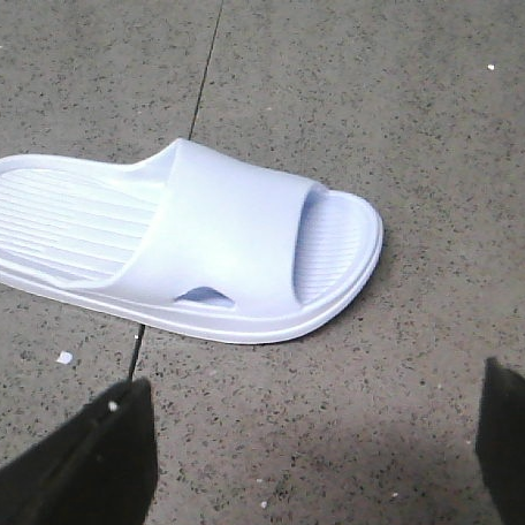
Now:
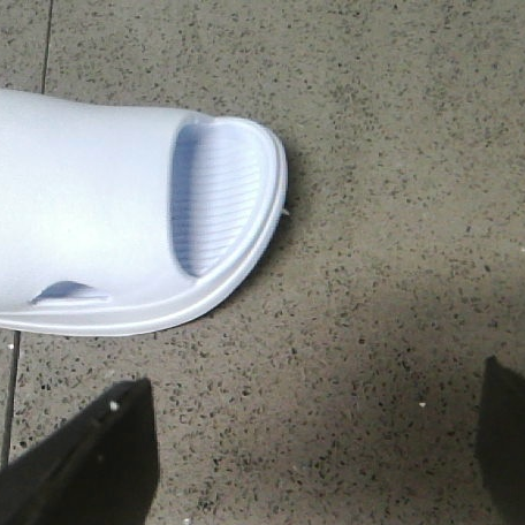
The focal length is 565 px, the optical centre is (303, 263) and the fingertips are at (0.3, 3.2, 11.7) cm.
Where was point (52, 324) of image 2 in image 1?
[178, 322]
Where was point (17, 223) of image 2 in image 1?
[183, 237]
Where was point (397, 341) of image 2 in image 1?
[451, 388]
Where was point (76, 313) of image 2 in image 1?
[203, 315]
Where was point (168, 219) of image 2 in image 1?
[293, 254]
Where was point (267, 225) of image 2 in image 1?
[364, 275]
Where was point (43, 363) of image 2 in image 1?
[160, 354]
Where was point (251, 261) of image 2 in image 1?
[345, 301]
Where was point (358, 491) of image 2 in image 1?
[410, 503]
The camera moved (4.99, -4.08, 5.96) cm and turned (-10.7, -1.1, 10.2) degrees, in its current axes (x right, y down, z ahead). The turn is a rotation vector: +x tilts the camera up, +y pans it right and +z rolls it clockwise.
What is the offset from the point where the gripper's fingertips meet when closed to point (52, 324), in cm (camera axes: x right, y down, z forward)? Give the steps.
Match in image 1: (178, 322)
Lens distortion: small
With the camera's turn undone = (178, 322) rotated by (10.7, 1.1, -10.2) degrees = (193, 237)
Disparity in x = 193 - 52 = 141 px
Pixels from centre = 193 - 303 = -110 px
Depth = (focal length · move right - pixels from centre · move ahead) / disparity = (565 · 4.99 - (-110) · 5.96) / 141 = (2819.35 - (-655.6)) / 141 = 3474.95 / 141 = 24.6 cm
Right of the camera = (x - centre x) · depth / focal length = (52 - 303) · 24.6 / 565 = -10.9 cm
Down from the camera = (y - centre y) · depth / focal length = (324 - 263) · 24.6 / 565 = 2.7 cm
From the fingertips = (right, down, depth) - fingertips = (-10.9, 2.7, 24.6) - (0.3, 3.2, 11.7) = (-11.2, -0.5, 12.9) cm
Between the fingers? no
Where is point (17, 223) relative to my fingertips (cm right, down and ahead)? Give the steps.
Match in image 1: (183, 237)
Lens distortion: small
With the camera's turn undone = (183, 237) rotated by (10.7, 1.1, -10.2) degrees = (179, 151)
Disparity in x = 179 - 17 = 162 px
Pixels from centre = 179 - 303 = -124 px
Depth = (focal length · move right - pixels from centre · move ahead) / disparity = (565 · 4.99 - (-124) · 5.96) / 162 = (2819.35 - (-739.04)) / 162 = 3558.39 / 162 = 22.0 cm
Right of the camera = (x - centre x) · depth / focal length = (17 - 303) · 22.0 / 565 = -11.1 cm
Down from the camera = (y - centre y) · depth / focal length = (223 - 263) · 22.0 / 565 = -1.6 cm
From the fingertips = (right, down, depth) - fingertips = (-11.1, -1.6, 22.0) - (0.3, 3.2, 11.7) = (-11.4, -4.8, 10.3) cm
Between the fingers? no
